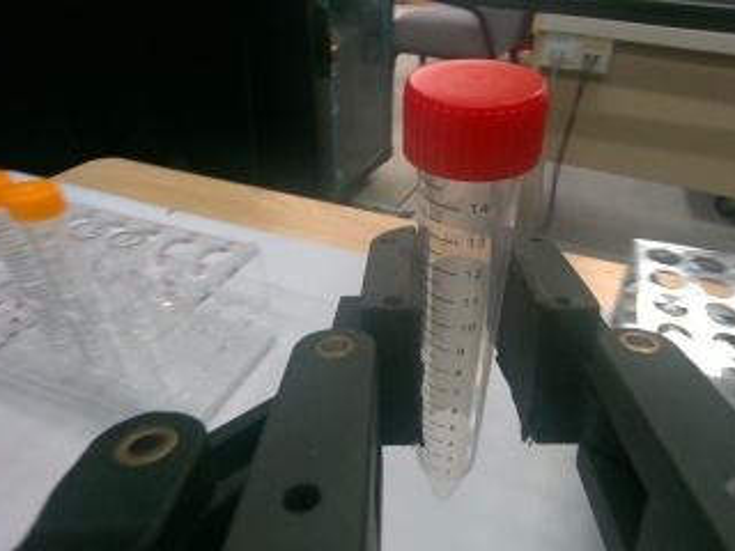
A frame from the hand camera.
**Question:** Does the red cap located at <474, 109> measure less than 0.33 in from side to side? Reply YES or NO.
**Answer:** NO.

